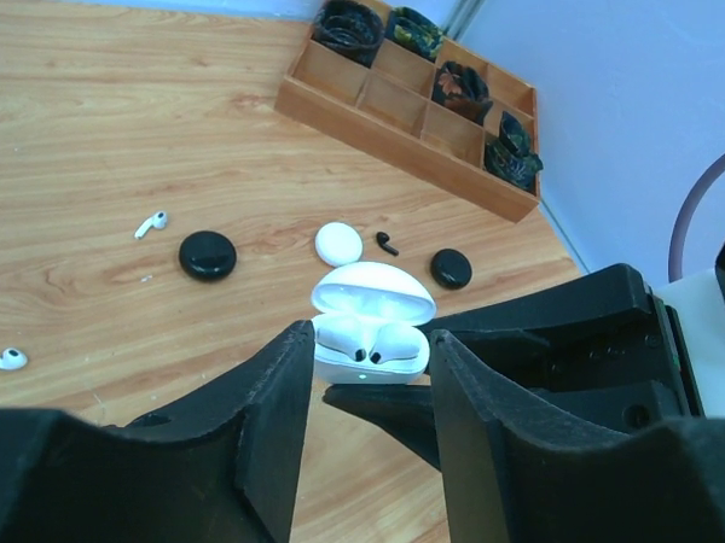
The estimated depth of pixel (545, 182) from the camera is 76.7 centimeters.
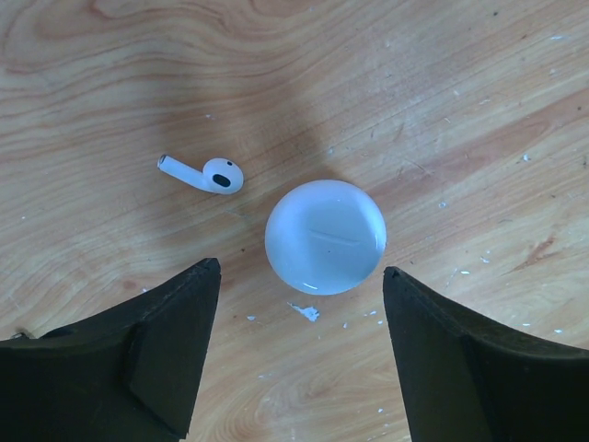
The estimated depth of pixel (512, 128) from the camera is 14.6 centimeters.
